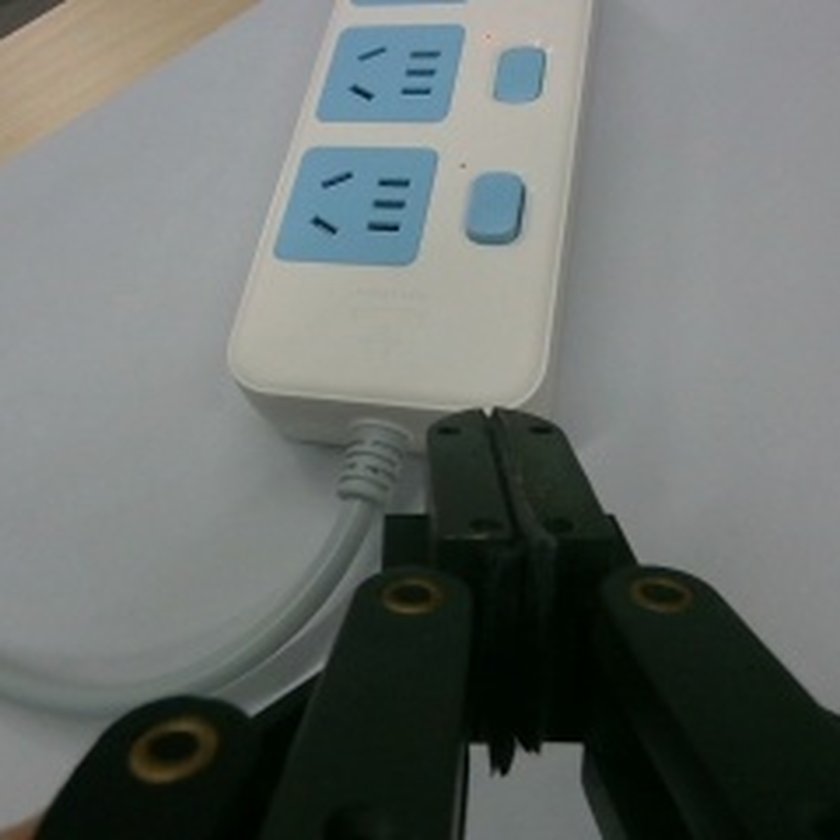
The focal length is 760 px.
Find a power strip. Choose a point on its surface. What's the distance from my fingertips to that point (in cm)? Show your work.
Where the fingertips would meet: pixel (491, 470), depth ≈ 11.4 cm
Power strip: pixel (393, 327), depth ≈ 16.4 cm
Ahead = object depth - fingertip depth = 16.4 - 11.4 = 5.0 cm
Right of the fingertips ≈ -1.7 cm
Down from the fingertips ≈ -2.8 cm
Straight-line distance = sqrt(ahead^2 + right^2 + down^2) = sqrt(5.0^2 + (-1.7)^2 + (-2.8)^2) = 6.0 cm
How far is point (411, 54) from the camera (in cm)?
19.6
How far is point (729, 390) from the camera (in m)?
0.183
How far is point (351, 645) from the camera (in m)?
0.066
